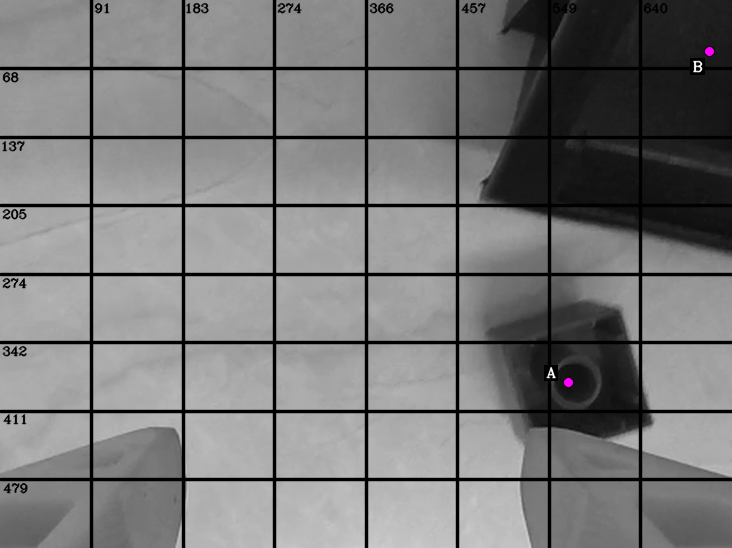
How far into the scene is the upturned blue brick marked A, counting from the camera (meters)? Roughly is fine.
0.16 metres.
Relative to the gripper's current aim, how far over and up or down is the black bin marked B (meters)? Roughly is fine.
0.10 metres to the right, 0.04 metres up.
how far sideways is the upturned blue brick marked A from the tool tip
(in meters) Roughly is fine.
0.06 metres to the right.
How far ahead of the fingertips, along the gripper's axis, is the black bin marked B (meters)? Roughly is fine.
0.12 metres.
